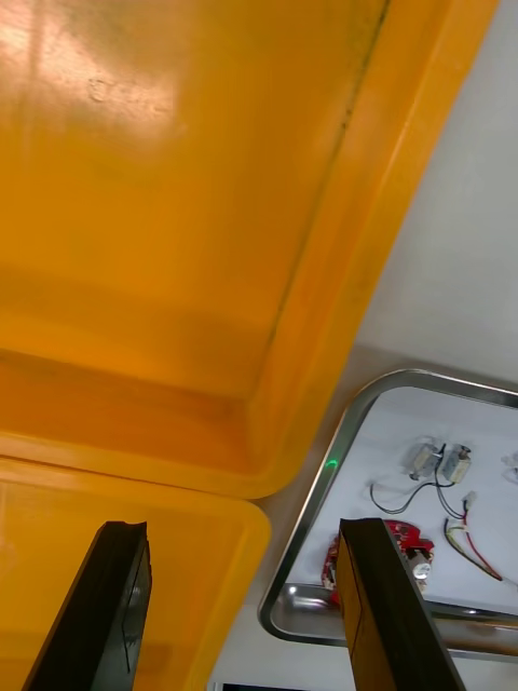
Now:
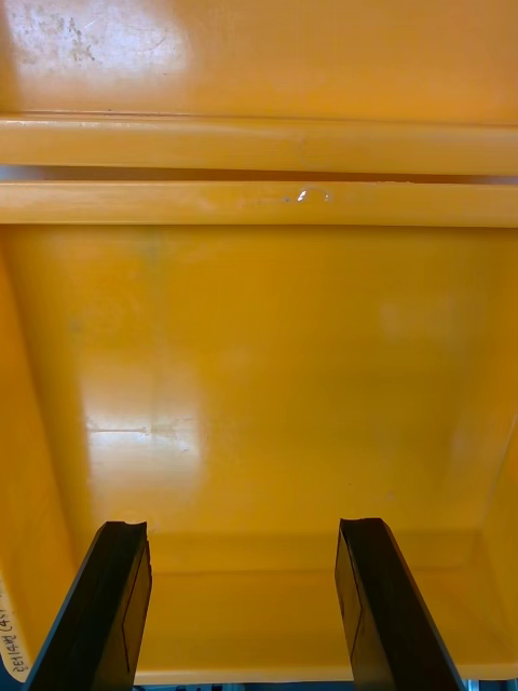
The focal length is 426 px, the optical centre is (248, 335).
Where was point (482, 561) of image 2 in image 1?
[165, 672]
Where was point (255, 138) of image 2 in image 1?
out of view
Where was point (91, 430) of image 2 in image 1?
out of view
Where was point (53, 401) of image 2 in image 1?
out of view
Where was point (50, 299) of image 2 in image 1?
out of view
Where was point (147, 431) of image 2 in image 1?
out of view
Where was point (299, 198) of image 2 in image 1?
out of view
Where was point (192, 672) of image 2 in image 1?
out of view
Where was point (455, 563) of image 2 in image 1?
[149, 668]
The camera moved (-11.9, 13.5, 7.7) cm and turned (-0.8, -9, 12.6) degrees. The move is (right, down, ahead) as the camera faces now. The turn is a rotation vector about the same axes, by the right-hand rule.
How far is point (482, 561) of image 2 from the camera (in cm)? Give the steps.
Match in image 1: (165, 672)
Lens distortion: too large to triangulate
Depth ≈ 30.6 cm
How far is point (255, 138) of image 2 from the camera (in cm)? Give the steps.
Match in image 1: out of view, so can't triangulate
Depth ≈ 14.3 cm
